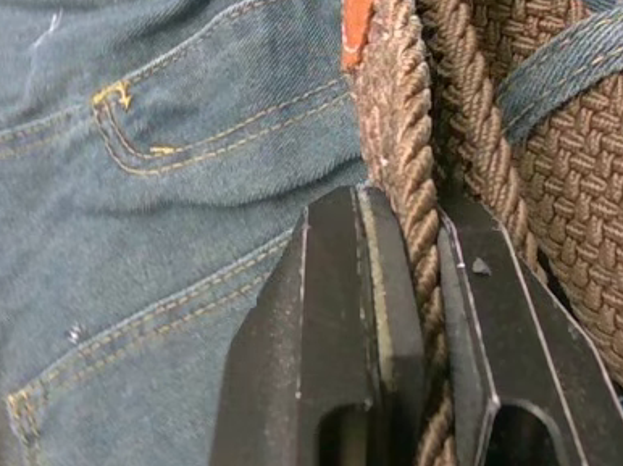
- Let me know whether the point at [55, 295] is farther from the camera than 460 mm.
a. Yes
b. No
- b.
- Estimate the camera's range to the point at [233, 229].
a. 160 mm
b. 35 mm
c. 75 mm
- a.
- Which object has the greater depth, the point at [507, 337] or the point at [570, 100]?
a. the point at [570, 100]
b. the point at [507, 337]
- a.
- By what amount is the point at [147, 121] deeper than the point at [581, 432]?
a. 250 mm
b. 52 mm
c. 113 mm
- c.
- Where along the depth axis is the point at [125, 199], counting from the camera?
a. 81 mm
b. 172 mm
c. 782 mm
d. 367 mm
- b.
